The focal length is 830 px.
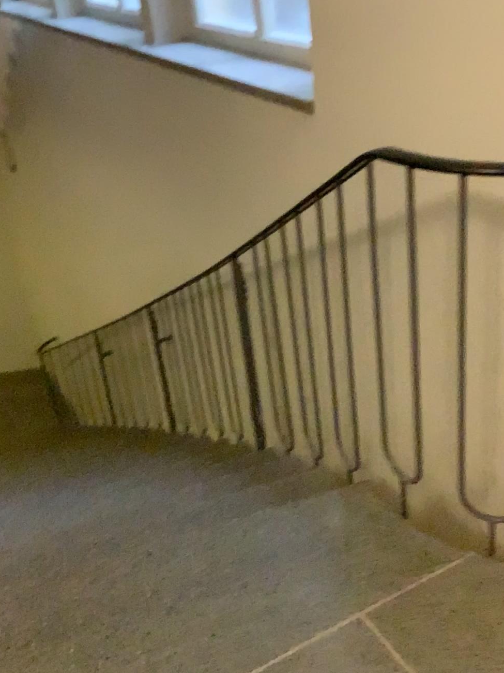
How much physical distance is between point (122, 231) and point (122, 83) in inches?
34.1

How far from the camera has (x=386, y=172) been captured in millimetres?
2218

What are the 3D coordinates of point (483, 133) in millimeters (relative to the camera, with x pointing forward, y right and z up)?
(1938, 547, 479)

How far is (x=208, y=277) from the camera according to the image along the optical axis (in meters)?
3.79

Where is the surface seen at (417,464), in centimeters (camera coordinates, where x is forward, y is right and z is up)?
(205, 41, -31)

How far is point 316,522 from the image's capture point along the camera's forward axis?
2.09 metres

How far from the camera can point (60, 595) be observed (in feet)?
6.32

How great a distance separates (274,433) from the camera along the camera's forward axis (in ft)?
11.8

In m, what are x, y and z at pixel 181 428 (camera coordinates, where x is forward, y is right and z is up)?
(4.56, -0.39, -0.50)

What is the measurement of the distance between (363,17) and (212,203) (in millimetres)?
1513

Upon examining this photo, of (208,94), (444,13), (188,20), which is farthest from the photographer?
(188,20)

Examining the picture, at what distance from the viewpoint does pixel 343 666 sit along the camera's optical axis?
1676mm

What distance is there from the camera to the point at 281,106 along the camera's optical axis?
2.87m

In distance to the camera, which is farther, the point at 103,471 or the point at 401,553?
the point at 103,471

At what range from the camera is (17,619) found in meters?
1.89

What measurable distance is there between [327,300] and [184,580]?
1.25m

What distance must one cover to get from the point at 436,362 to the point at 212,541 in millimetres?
802

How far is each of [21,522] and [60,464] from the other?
155 cm

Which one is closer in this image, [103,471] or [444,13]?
[444,13]

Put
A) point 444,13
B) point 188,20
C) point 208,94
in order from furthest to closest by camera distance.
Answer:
1. point 188,20
2. point 208,94
3. point 444,13

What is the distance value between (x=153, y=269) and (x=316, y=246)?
223 centimetres

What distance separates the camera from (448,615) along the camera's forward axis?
1.76 metres
